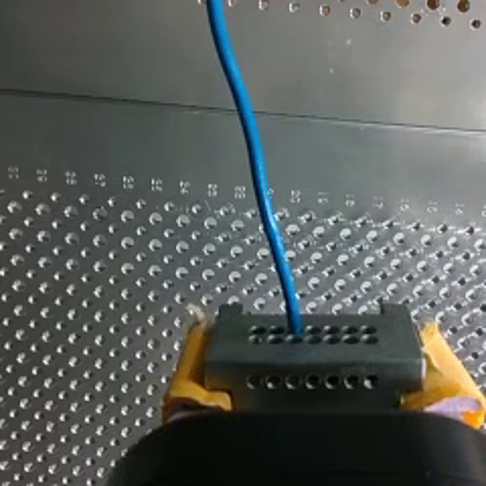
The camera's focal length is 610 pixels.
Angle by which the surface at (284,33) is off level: 0 deg
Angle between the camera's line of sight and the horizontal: 73 deg
